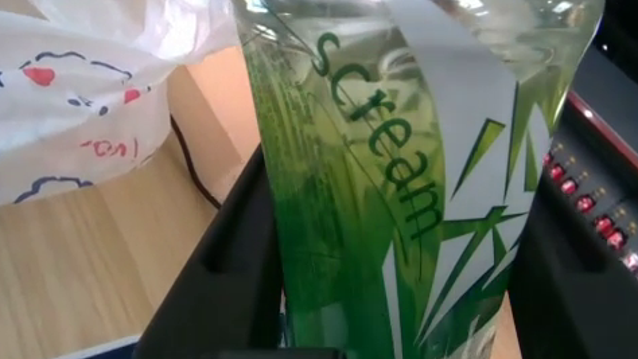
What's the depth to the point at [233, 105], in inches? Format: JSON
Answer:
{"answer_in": 21.1}
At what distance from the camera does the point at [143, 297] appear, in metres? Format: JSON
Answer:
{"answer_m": 0.262}
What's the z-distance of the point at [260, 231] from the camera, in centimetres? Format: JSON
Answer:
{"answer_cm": 9.0}
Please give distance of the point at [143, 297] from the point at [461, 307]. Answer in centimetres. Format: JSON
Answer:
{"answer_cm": 22.1}
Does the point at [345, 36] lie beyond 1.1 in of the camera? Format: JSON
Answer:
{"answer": true}
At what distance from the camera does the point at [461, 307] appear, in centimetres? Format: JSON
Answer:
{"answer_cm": 8.5}
